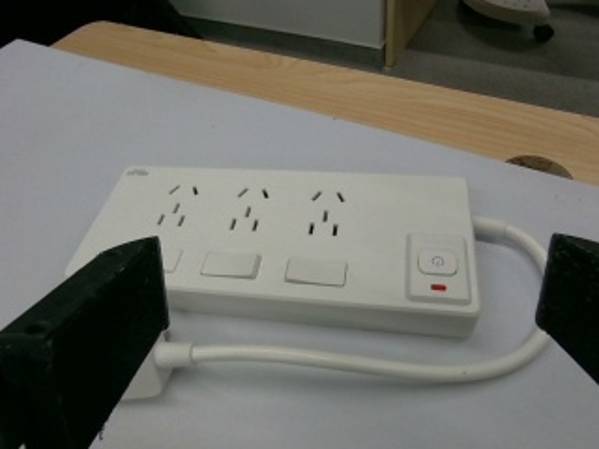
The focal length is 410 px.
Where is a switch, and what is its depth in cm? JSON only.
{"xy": [437, 260], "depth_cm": 19.4}
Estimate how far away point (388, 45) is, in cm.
134.7
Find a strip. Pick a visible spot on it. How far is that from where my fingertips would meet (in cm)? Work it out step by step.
Where the fingertips would meet: pixel (347, 248), depth ≈ 11.2 cm
Strip: pixel (294, 247), depth ≈ 21.1 cm
Ahead = object depth - fingertip depth = 21.1 - 11.2 = 9.9 cm
Right of the fingertips ≈ -2.0 cm
Down from the fingertips ≈ 0.6 cm
Total distance = sqrt(ahead^2 + right^2 + down^2) = sqrt(9.9^2 + (-2.0)^2 + 0.6^2) = 10.1 cm
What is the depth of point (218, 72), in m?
0.412
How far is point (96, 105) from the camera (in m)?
0.358
